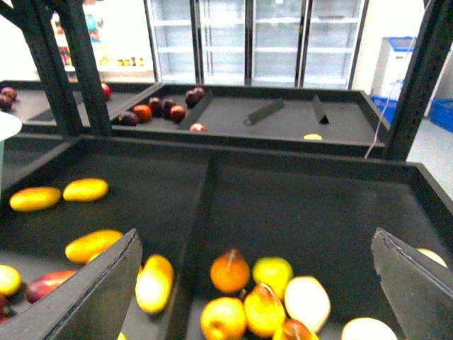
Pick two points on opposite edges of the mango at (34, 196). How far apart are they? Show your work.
Real span ≈ 6.7 cm
Opposite edges: (33, 187), (37, 210)
Apparent span = √((37 − 33)² + (210 − 187)²) = 23 px
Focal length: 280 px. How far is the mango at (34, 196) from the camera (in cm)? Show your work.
Depth = focal length × real span / apparent span = 280 × 6.7 / 23 = 81.6 cm
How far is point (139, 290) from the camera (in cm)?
49.7
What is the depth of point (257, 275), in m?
0.545
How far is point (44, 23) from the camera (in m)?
0.895
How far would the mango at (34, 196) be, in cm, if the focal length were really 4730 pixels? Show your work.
Depth = focal length × real span / apparent span = 4730 × 6.7 / 23 = 1377.9 cm
